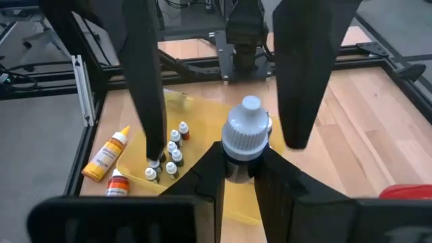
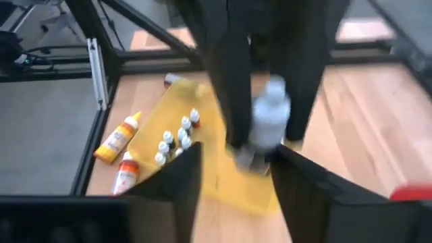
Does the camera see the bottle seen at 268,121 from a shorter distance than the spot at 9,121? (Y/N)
Y.
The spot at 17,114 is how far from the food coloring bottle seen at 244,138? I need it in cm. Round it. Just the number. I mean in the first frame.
216
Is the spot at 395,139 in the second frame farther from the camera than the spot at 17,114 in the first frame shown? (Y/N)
N.
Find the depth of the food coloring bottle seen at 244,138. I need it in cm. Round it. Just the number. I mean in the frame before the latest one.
8
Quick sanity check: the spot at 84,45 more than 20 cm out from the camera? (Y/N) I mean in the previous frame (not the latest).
Y.
